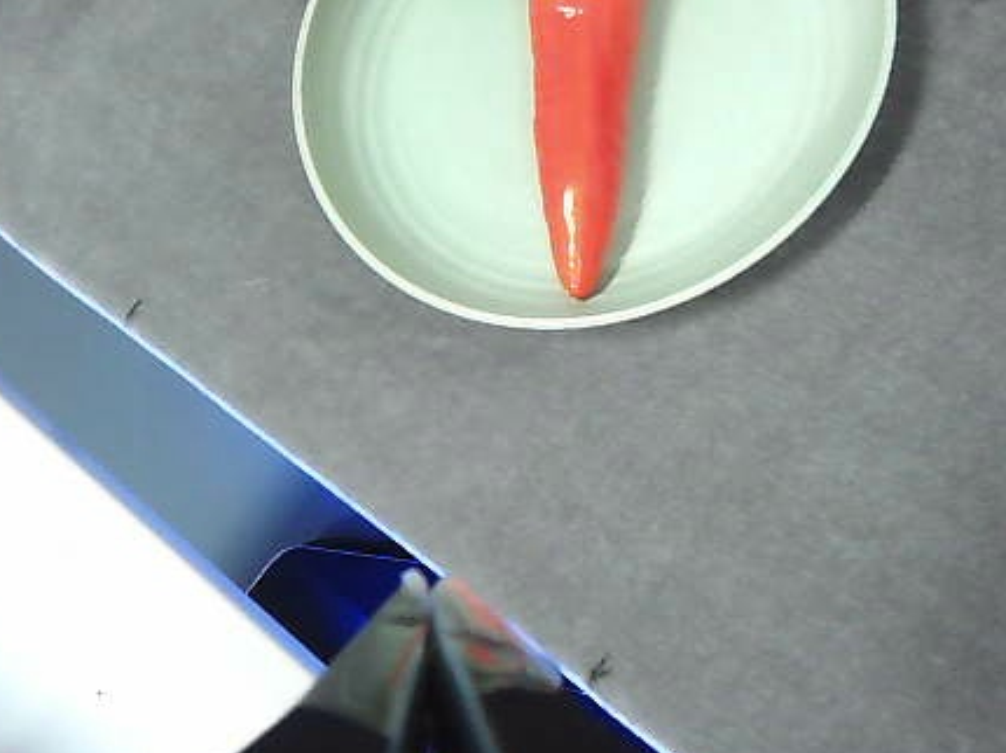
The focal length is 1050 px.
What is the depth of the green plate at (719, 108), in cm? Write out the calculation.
Real size ≈ 19.5 cm
Edge pixels: (293, 88), (885, 88)
Apparent size = 885 − 293 = 592 px
Depth = focal length × real size ÷ apparent size = 1050 × 19.5 ÷ 592 = 34.6 cm
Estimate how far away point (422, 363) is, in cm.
36.6
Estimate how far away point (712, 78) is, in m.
0.355
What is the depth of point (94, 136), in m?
0.425
